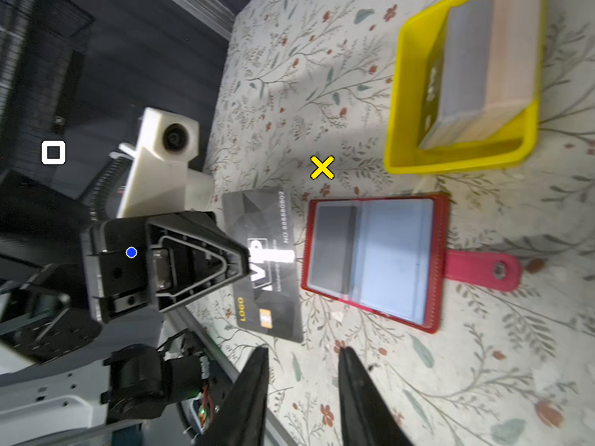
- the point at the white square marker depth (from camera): 20.3 inches.
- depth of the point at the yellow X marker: 12.7 inches.
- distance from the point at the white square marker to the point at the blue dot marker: 21.0 inches.
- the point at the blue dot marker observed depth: 6.6 inches.
